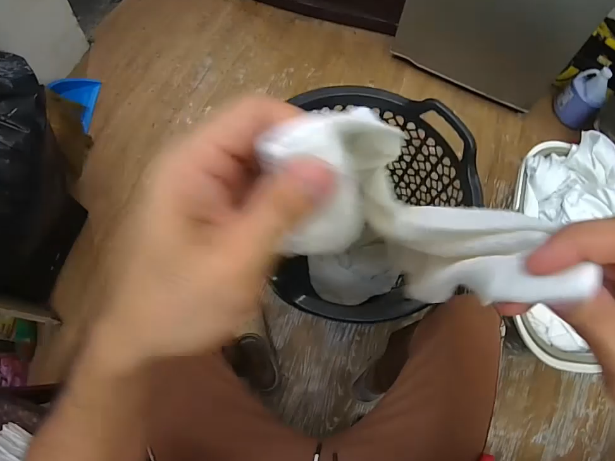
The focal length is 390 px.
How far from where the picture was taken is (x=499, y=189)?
1095 mm

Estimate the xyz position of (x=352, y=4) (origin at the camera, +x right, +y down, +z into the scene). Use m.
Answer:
(0.134, -0.799, 1.192)

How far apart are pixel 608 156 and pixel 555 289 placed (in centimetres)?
75.8

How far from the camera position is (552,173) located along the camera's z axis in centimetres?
61.5

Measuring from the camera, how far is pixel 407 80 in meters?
1.204

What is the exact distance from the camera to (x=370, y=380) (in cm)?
83.4

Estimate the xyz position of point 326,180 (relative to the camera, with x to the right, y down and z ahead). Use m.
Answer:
(0.007, -0.020, 0.150)

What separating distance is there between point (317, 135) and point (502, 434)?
3.442ft

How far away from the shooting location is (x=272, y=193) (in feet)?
0.481

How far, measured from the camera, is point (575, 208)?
0.554 meters

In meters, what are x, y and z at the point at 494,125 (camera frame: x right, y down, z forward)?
(0.615, -0.365, 1.158)

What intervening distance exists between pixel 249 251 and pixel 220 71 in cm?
121.5

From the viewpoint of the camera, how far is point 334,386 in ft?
2.939

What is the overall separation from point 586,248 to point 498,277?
4.1cm

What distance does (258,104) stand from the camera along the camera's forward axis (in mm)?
146

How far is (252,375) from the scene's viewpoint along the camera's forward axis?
0.774m
